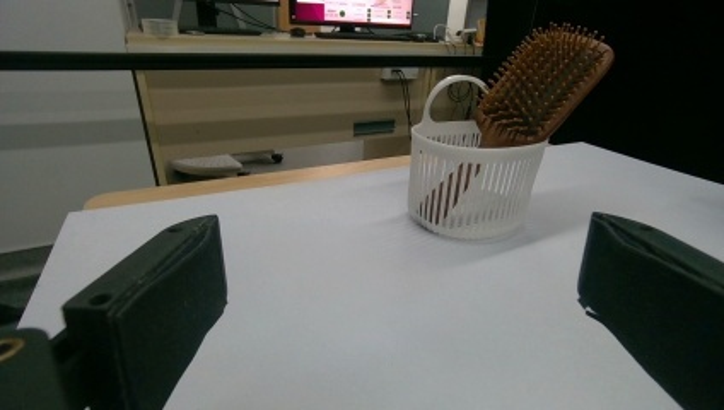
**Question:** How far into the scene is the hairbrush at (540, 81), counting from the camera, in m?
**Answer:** 0.336 m

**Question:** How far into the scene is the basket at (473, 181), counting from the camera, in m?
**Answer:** 0.321 m

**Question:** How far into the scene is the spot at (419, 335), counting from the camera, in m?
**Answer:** 0.242 m

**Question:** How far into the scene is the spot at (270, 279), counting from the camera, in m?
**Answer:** 0.288 m

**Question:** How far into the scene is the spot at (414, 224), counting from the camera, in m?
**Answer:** 0.379 m

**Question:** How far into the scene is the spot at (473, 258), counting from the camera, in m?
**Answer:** 0.327 m

